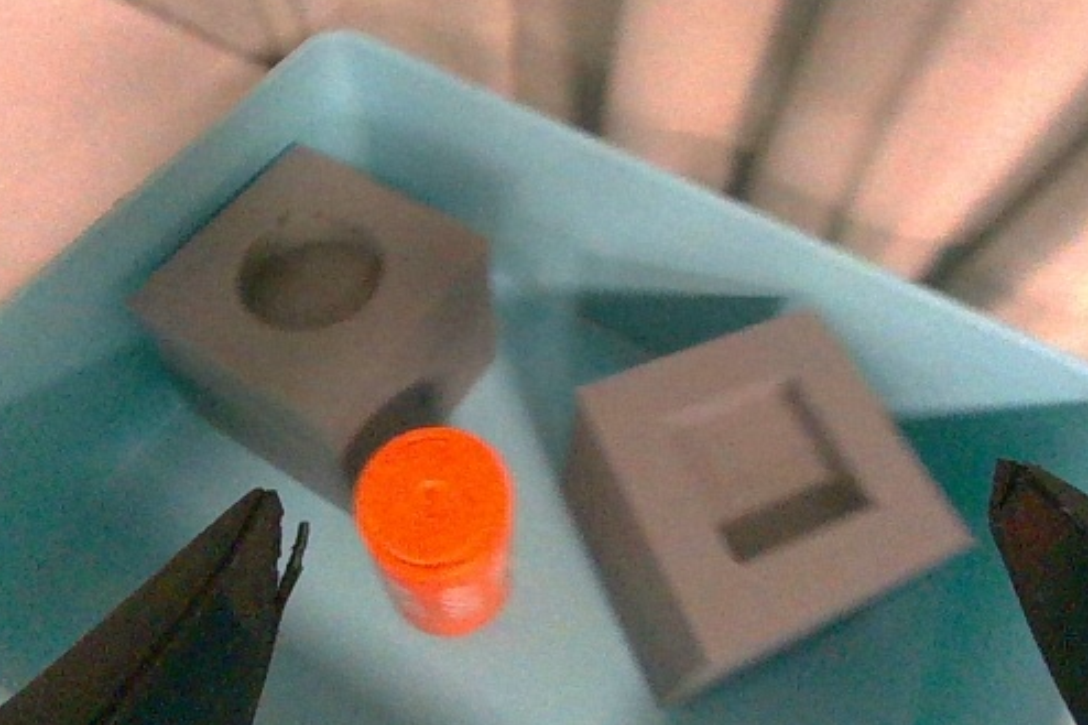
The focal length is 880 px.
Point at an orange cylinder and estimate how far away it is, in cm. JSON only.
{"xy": [434, 488], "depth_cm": 26.1}
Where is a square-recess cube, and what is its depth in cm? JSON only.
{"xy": [747, 496], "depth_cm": 26.7}
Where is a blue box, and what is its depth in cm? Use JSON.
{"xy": [25, 421], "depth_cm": 29.3}
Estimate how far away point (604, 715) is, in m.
0.303
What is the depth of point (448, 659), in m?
0.311
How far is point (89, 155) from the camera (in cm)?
43.8
